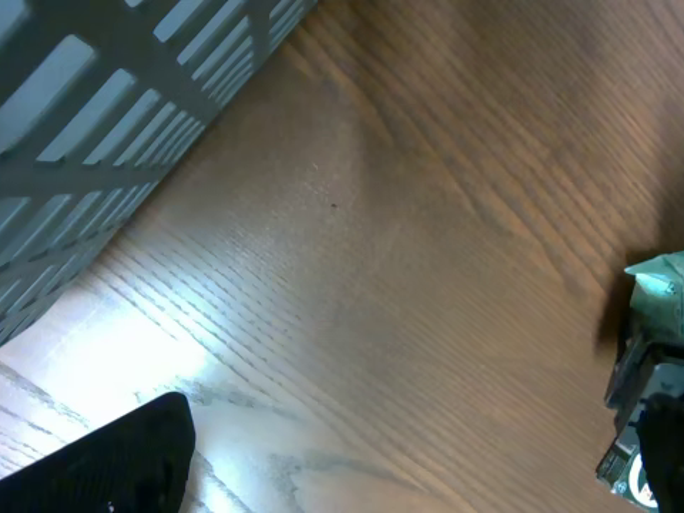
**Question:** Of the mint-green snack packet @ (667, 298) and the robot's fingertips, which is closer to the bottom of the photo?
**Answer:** the robot's fingertips

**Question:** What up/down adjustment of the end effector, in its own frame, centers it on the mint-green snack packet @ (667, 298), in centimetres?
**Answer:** 9.5 down

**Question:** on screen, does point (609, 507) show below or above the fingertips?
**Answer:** below

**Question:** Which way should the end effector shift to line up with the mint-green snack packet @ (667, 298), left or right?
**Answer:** right

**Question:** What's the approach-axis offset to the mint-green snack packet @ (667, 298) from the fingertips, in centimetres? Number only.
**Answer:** 20.6

